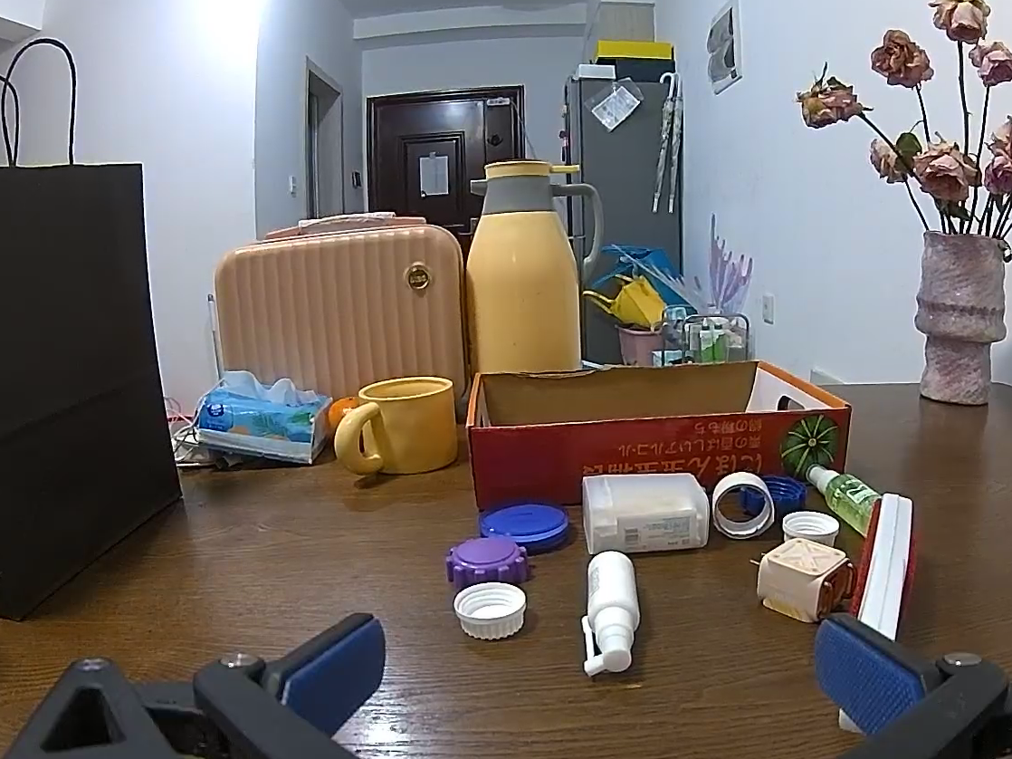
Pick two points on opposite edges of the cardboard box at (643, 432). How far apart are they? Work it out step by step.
Physical size ≈ 32.3 cm
Opposite edges: (468, 442), (848, 422)
Size in the image = sqrt((848 - 468)^2 + (442 - 422)^2) = 381 px
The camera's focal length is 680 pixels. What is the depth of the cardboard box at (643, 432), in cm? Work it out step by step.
Depth = focal length * physical size / size in the image = 680 * 32.3 / 381 = 57.6 cm
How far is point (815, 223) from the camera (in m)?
1.777
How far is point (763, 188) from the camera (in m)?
2.149
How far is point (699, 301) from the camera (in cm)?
291.0
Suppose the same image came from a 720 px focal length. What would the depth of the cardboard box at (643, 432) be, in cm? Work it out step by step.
Depth = focal length * physical size / size in the image = 720 * 32.3 / 381 = 61.0 cm
